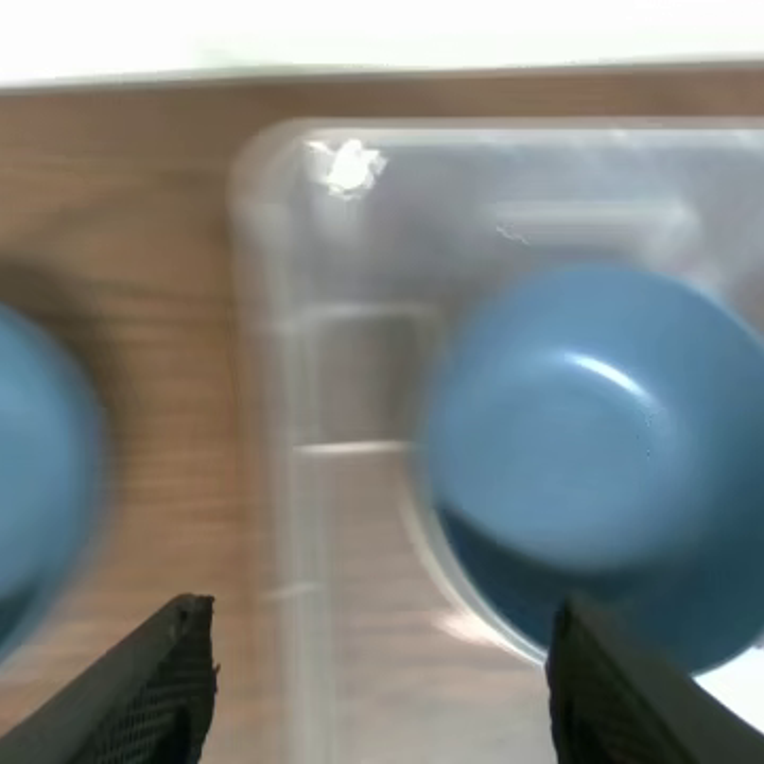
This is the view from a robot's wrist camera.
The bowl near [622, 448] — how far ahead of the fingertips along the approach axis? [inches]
Around 8.2 in.

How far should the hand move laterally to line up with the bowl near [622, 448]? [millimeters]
Right by 122 mm.

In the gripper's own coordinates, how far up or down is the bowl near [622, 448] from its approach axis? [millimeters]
Down by 99 mm.

